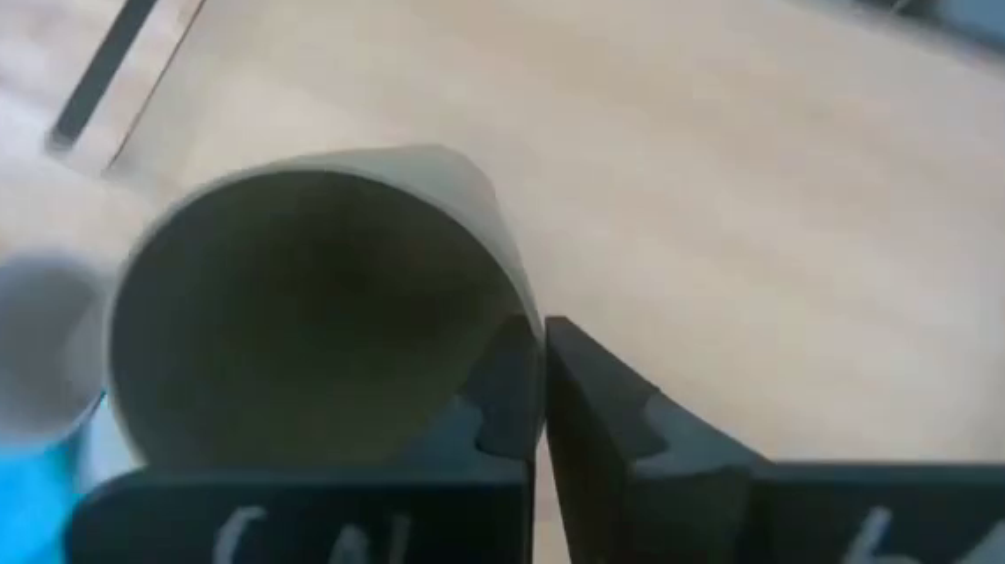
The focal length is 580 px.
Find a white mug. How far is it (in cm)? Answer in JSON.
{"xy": [20, 328], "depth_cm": 33.5}
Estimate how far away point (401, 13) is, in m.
0.260
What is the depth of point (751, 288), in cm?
23.3
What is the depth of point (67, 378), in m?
0.360
